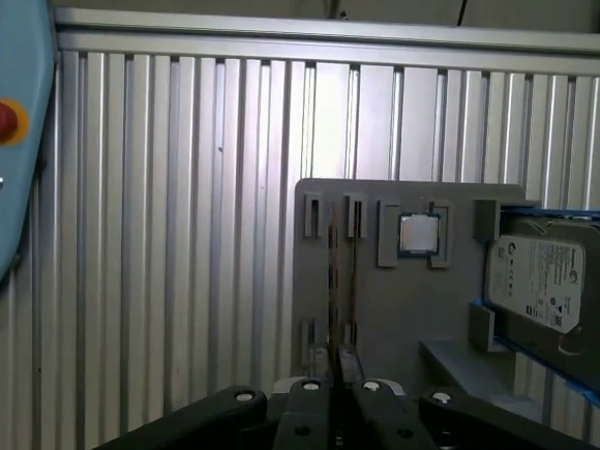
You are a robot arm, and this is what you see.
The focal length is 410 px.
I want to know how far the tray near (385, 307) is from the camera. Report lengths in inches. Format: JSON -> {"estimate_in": 14.3}
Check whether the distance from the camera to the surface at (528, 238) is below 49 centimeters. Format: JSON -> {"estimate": true}
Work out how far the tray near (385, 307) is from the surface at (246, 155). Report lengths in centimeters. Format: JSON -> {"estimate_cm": 18.2}
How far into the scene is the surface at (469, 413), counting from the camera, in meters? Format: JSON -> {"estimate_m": 0.101}
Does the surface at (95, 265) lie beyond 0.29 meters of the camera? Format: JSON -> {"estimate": true}
